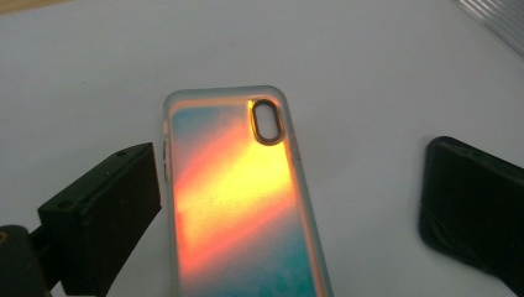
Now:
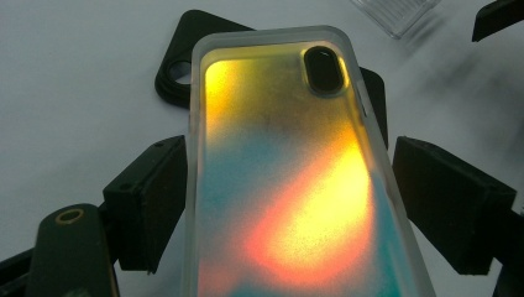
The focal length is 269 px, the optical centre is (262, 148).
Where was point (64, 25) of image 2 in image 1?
[324, 151]
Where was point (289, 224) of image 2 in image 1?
out of view
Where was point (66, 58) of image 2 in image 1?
[330, 191]
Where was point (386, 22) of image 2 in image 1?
out of view
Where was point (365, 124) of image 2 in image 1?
moved
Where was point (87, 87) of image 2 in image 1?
[353, 227]
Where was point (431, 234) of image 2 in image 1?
on the gripper
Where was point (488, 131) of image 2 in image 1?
out of view
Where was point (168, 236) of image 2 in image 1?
on the gripper
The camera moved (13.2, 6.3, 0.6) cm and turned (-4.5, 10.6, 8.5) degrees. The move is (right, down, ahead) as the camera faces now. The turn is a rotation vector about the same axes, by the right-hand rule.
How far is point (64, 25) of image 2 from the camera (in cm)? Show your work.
Same point in image 1: (324, 151)
Lens distortion: small
With the camera's turn undone = (324, 151) rotated by (4.5, -10.6, -8.5) degrees = (272, 125)
Disparity in x = 272 - 64 = 208 px
Pixels from centre = 272 - 262 = 10 px
Depth = (focal length * move right - pixels from centre * move ahead) / disparity = (269 * 13.2 - 10 * 0.6) / 208 = (3550.8 - 6) / 208 = 3544.8 / 208 = 17.0 cm
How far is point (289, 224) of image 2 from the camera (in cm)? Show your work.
Same point in image 1: out of view, so can't triangulate
Estimated depth ~ 8.1 cm
